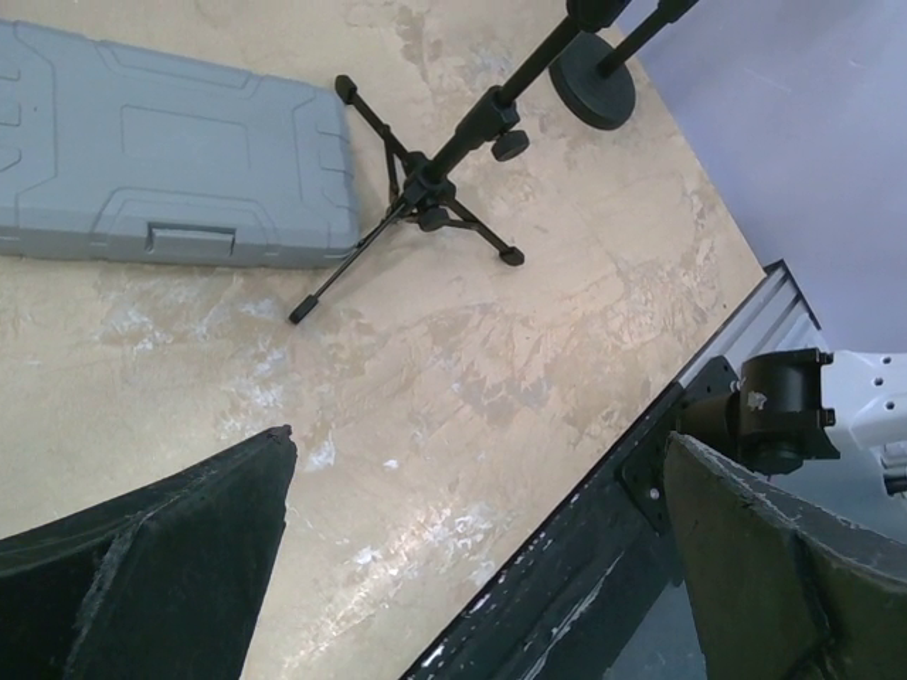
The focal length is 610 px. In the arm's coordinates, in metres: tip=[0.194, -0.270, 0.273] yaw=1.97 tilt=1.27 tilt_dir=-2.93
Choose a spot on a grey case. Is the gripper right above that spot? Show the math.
Grey case: at (142, 156)
Going straight down, the gripper lands at: (258, 524)
Error right in the image ≈ -0.099 m
Error up in the image ≈ 0.182 m
Image right, in the arm's axes = (cos(yaw), sin(yaw)) = (cos(1.97), sin(1.97)) = (-0.389, 0.921)
Image up, in the arm's axes = (-sin(yaw), cos(yaw)) = (-0.921, -0.389)
Move = error right * image right + error up * image up = -0.099 * (-0.389, 0.921) + 0.182 * (-0.921, -0.389) = (-0.129, -0.162) m
New position = tip + move = (0.194, -0.270) + (-0.129, -0.162) = (0.065, -0.432) m
Distance to move = sqrt((-0.129)^2 + (-0.162)^2) = 0.207 m
Lined up (within 0.02 m)? 0.207 >= 0.02, so no
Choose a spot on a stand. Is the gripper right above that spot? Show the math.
Stand: at (425, 197)
Going straight down, the gripper lands at: (258, 524)
Error right in the image ≈ 0.062 m
Error up in the image ≈ 0.208 m
Image right, in the arm's axes = (cos(yaw), sin(yaw)) = (cos(1.97), sin(1.97)) = (-0.389, 0.921)
Image up, in the arm's axes = (-sin(yaw), cos(yaw)) = (-0.921, -0.389)
Move = error right * image right + error up * image up = 0.062 * (-0.389, 0.921) + 0.208 * (-0.921, -0.389) = (-0.216, -0.024) m
New position = tip + move = (0.194, -0.270) + (-0.216, -0.024) = (-0.022, -0.294) m
Distance to move = sqrt((-0.216)^2 + (-0.024)^2) = 0.217 m
Lined up (within 0.02 m)? 0.217 >= 0.02, so no
